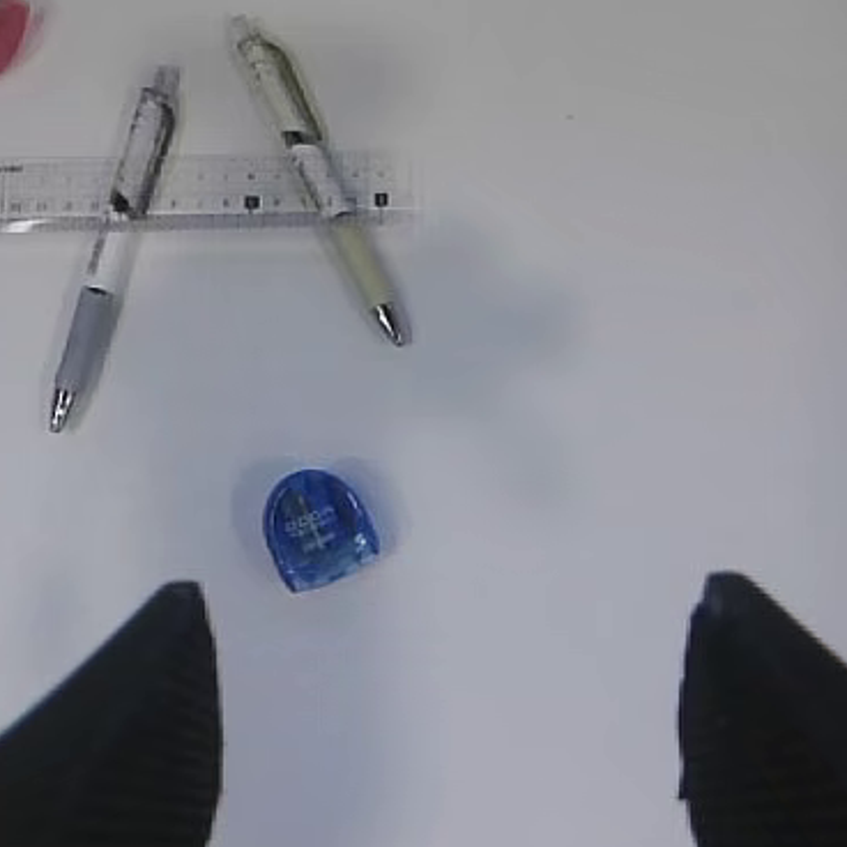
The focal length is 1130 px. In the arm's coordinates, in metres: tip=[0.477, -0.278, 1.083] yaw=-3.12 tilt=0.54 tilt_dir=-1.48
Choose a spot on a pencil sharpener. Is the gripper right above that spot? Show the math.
Pencil sharpener: at (318, 525)
Spot straight below the gripper: (462, 527)
Error right in the picture ≈ -0.051 m
Error up in the picture ≈ 0.002 m
Picture right, in the arm's axes = (cos(yaw), sin(yaw)) = (cos(-3.12), sin(-3.12)) = (-1.000, -0.022)
Picture up, in the arm's axes = (-sin(yaw), cos(yaw)) = (0.022, -1.000)
Move = error right * picture right + error up * picture up = -0.051 * (-1.000, -0.022) + 0.002 * (0.022, -1.000) = (0.051, -0.001) m
New position = tip + move = (0.477, -0.278) + (0.051, -0.001) = (0.528, -0.279) m
Distance to move = sqrt(0.051^2 + (-0.001)^2) = 0.051 m
Lined up (within 0.02 m)? 0.051 >= 0.02, so no
